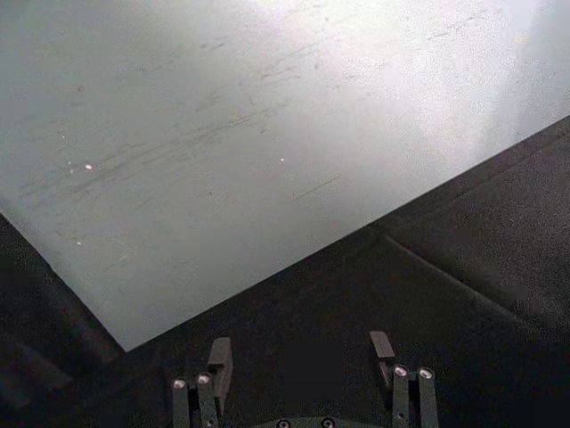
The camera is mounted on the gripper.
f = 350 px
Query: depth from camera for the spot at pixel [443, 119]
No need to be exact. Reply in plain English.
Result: Depth: 81cm.
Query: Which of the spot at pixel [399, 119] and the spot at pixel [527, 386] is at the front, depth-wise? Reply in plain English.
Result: The spot at pixel [527, 386] is in front.
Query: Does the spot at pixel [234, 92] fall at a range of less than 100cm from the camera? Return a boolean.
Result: True
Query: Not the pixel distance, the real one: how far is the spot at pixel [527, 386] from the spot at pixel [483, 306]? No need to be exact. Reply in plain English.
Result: About 7cm, straight-line.
